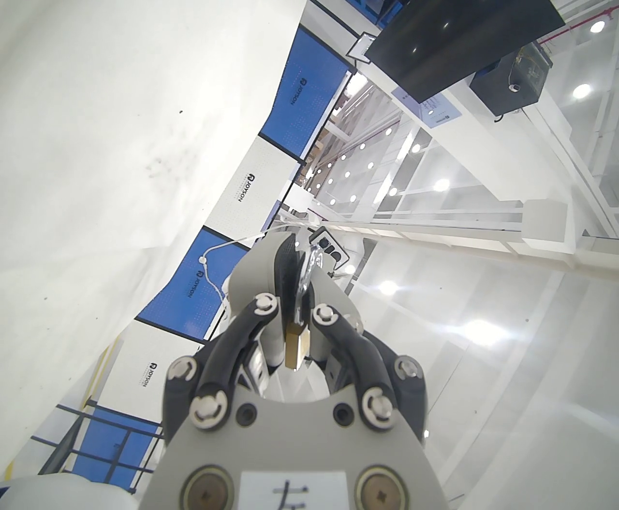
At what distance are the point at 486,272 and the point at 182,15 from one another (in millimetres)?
7212

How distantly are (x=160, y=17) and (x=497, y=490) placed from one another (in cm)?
636.7

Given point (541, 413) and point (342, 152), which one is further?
point (342, 152)

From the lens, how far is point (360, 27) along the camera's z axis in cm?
248.4

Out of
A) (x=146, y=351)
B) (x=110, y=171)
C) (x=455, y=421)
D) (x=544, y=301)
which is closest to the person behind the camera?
(x=110, y=171)

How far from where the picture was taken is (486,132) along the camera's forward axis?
10.043 ft

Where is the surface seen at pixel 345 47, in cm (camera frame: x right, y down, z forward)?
(58.5, -273.9, 289.5)

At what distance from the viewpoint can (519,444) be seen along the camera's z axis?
350.5 cm

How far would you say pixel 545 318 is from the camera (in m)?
4.037

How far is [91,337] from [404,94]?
13.337 feet

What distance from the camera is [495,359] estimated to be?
446.5 centimetres

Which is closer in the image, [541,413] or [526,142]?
[526,142]

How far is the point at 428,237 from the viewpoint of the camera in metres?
7.006

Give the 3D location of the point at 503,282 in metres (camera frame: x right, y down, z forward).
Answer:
(4.669, 0.627, 5.094)

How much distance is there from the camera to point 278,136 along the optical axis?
312.3 cm

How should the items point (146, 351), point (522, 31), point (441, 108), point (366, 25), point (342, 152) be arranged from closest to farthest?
point (522, 31) → point (366, 25) → point (441, 108) → point (146, 351) → point (342, 152)

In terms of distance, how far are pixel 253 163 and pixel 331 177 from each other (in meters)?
7.277

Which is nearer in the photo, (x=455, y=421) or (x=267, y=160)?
(x=267, y=160)

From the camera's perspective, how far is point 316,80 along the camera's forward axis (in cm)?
305.8

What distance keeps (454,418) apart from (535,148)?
523.6 centimetres

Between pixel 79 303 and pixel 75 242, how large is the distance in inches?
3.22

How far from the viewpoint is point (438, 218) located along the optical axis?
6843 millimetres

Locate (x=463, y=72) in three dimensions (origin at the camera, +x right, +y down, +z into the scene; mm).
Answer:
(1437, -1622, 1900)
